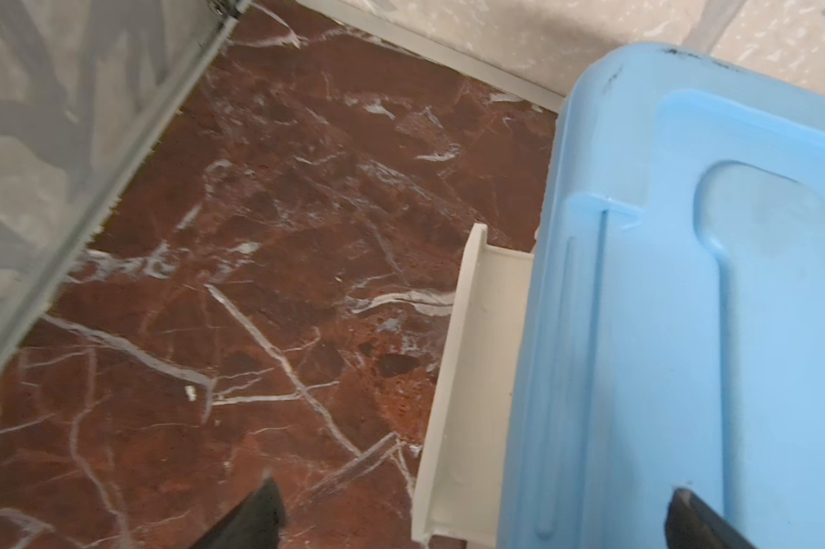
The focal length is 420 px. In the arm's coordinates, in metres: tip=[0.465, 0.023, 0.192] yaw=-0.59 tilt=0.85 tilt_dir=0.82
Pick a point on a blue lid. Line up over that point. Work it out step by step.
Blue lid: pixel (801, 271)
Where the gripper would land: (449, 503)
Offset right in the picture ≈ 0.110 m
Offset up in the picture ≈ 0.063 m
Picture right, in the arm's axes = (cos(yaw), sin(yaw)) = (cos(-0.59), sin(-0.59)) = (0.831, -0.556)
Picture up, in the arm's axes = (-sin(yaw), cos(yaw)) = (0.556, 0.831)
Move = offset right × picture right + offset up × picture up = 0.110 × (0.831, -0.556) + 0.063 × (0.556, 0.831) = (0.126, -0.009) m
New position = tip + move = (0.465, 0.023) + (0.126, -0.009) = (0.591, 0.014) m
Length of the move = √(0.126² + (-0.009)²) = 0.126 m
Lined up before the move (within 0.02 m)? 0.126 ≥ 0.02, so no
